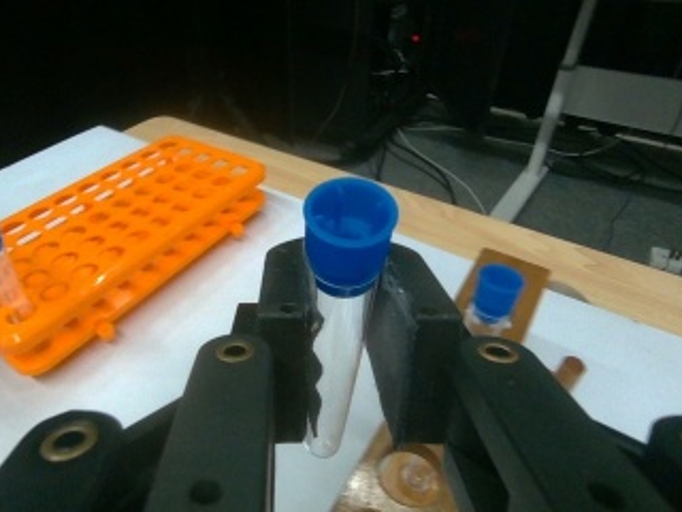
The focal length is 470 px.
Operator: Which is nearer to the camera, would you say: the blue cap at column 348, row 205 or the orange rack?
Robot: blue cap
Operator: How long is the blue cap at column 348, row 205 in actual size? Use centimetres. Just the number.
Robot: 2
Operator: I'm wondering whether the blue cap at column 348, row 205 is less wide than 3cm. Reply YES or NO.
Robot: YES
